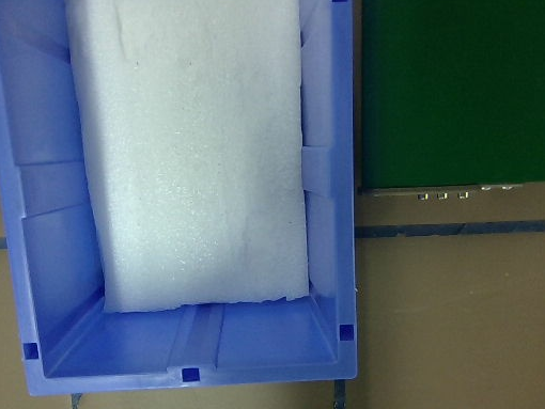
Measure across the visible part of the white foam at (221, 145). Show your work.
Actual span ~ 16.6 cm
Endpoints: (85, 151), (300, 142)
Span in the image = sqrt((300 - 85)**2 + (151 - 142)**2) = 215 px
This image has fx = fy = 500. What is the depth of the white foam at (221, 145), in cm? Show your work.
Depth = focal length * actual span / span in the image = 500 * 16.6 / 215 = 38.6 cm
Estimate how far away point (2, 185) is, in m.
0.299
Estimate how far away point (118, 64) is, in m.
0.372
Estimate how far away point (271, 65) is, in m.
0.371
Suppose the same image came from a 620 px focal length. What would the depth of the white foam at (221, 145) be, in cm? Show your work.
Depth = focal length * actual span / span in the image = 620 * 16.6 / 215 = 47.9 cm
